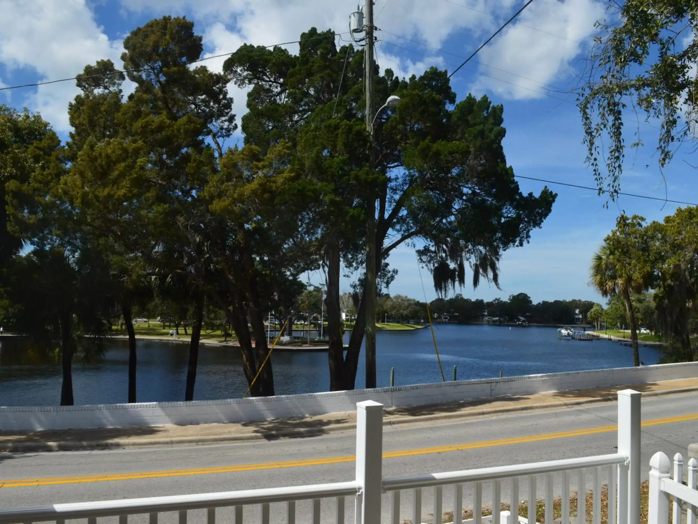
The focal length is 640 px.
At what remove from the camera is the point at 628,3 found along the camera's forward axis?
23.3ft

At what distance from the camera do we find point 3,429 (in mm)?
13985

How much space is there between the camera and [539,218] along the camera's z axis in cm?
2060

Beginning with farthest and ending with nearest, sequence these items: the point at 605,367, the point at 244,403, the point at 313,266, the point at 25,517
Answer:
the point at 605,367 → the point at 313,266 → the point at 244,403 → the point at 25,517

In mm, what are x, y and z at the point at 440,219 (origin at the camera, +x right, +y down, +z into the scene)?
(2786, -1294, 19430)

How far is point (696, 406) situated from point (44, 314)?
19102mm

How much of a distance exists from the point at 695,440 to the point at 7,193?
17527 mm

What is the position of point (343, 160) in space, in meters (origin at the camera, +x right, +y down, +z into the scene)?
(-0.16, -2.82, 17.73)

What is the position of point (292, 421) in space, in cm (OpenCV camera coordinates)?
(-134, 378, 1502)

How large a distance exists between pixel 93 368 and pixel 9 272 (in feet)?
95.6

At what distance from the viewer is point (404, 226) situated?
20.5 metres

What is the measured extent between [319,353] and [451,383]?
5341cm

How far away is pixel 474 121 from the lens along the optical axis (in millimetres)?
19735

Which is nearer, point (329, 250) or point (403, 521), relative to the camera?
point (403, 521)

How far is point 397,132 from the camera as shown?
20.0 m

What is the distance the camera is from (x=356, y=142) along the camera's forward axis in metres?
18.0

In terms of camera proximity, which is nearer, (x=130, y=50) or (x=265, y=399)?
(x=265, y=399)

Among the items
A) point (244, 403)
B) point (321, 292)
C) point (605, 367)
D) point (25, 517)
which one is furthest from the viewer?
point (605, 367)

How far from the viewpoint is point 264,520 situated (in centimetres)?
310

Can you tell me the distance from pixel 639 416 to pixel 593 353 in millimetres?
76539

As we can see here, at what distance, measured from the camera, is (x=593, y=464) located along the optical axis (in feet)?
13.4

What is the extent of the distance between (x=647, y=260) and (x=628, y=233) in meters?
1.40

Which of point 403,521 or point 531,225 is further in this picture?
point 531,225
